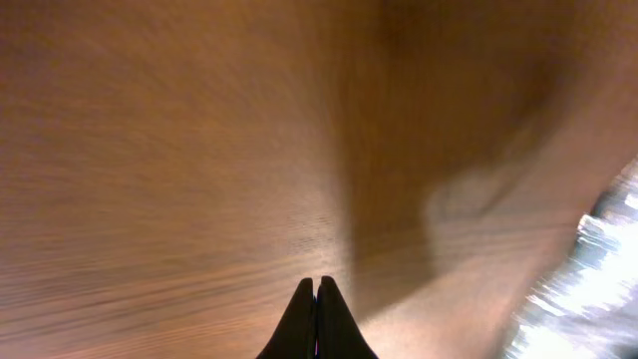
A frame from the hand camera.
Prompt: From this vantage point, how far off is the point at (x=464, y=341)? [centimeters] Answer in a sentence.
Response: From where the picture was taken, the point at (x=464, y=341) is about 32.3 cm away.

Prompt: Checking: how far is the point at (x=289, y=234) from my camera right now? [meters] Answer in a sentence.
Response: Looking through the camera, the point at (x=289, y=234) is about 0.196 m away.

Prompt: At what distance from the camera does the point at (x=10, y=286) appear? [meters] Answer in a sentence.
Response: In this image, the depth of the point at (x=10, y=286) is roughly 0.149 m.

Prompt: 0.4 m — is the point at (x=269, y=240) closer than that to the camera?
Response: yes

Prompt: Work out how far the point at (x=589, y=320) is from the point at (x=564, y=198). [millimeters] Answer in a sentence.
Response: The distance separating the point at (x=589, y=320) and the point at (x=564, y=198) is roughly 175 mm.

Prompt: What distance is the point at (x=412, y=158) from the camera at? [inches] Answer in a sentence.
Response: The distance between the lens and the point at (x=412, y=158) is 8.3 in.

